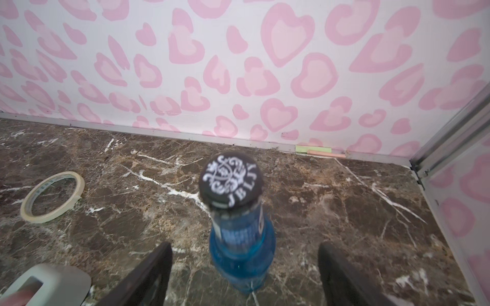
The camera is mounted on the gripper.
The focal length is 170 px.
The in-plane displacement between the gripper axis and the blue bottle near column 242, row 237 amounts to 0.1 cm left and 1.3 cm up.
